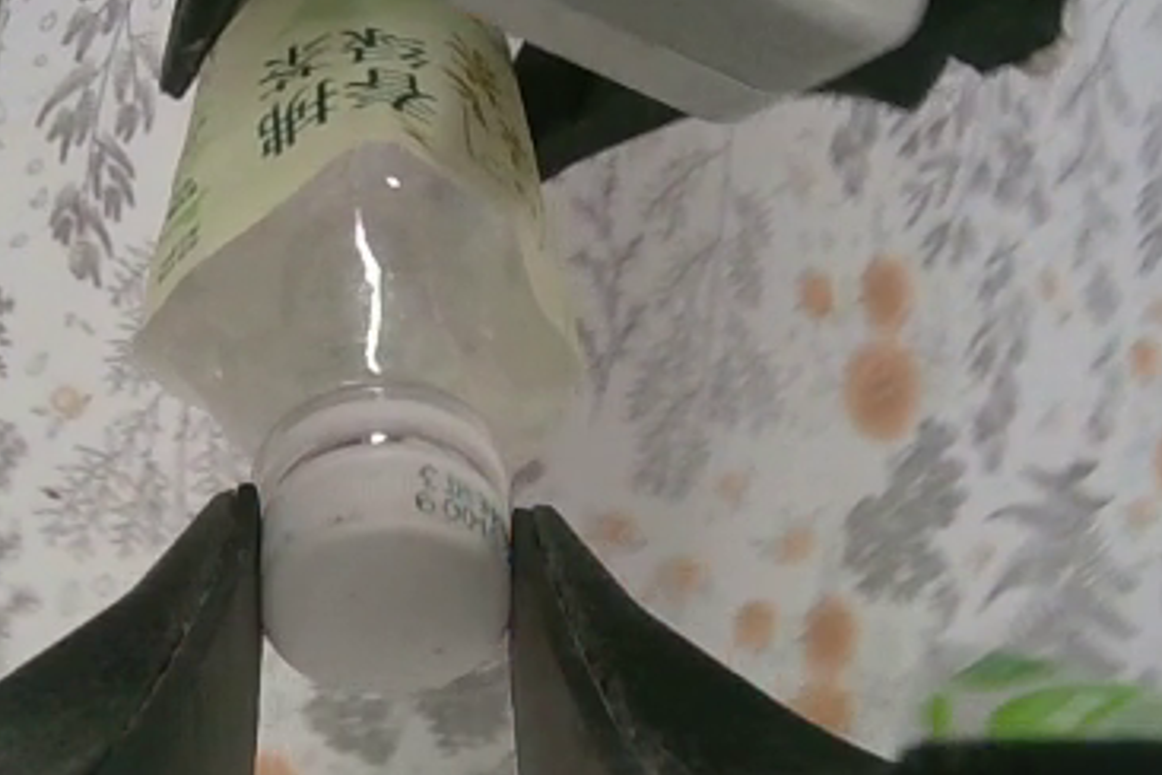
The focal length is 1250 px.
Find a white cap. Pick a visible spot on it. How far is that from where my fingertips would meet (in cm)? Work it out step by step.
Where the fingertips would meet: pixel (391, 524), depth ≈ 14.9 cm
White cap: pixel (382, 487), depth ≈ 14.4 cm
Ahead = object depth - fingertip depth = 14.4 - 14.9 = -0.5 cm
Right of the fingertips ≈ -0.1 cm
Down from the fingertips ≈ -0.5 cm
Total distance = √(ahead² + right² + down²) = √((-0.5)² + (-0.1)² + (-0.5)²) = 0.7 cm
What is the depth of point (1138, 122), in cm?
60.0
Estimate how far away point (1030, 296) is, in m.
0.57
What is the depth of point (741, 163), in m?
0.51
